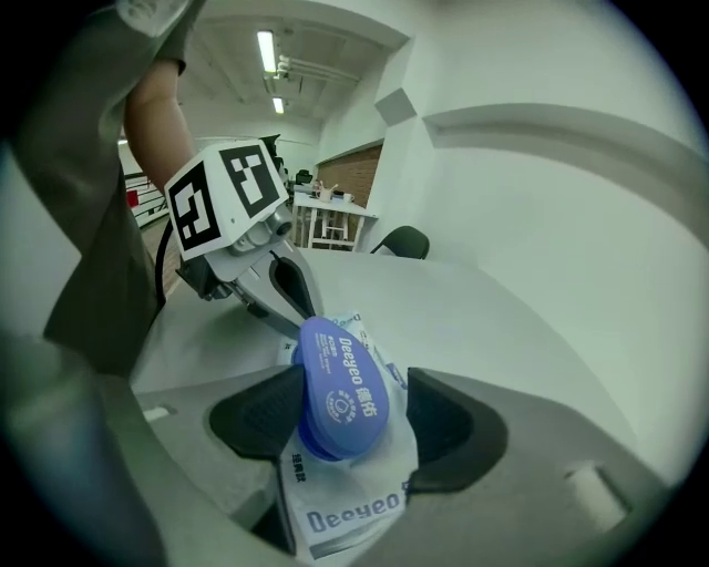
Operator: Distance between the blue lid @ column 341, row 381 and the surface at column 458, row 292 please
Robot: 15 inches
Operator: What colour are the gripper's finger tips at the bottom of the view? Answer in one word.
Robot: Black
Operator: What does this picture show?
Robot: Two grippers work at a pale table around a packet with a rounded plastic lid on it, with a person standing at the left in a white-walled room.
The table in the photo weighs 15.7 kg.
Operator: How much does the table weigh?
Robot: The table weighs 15.7 kg.
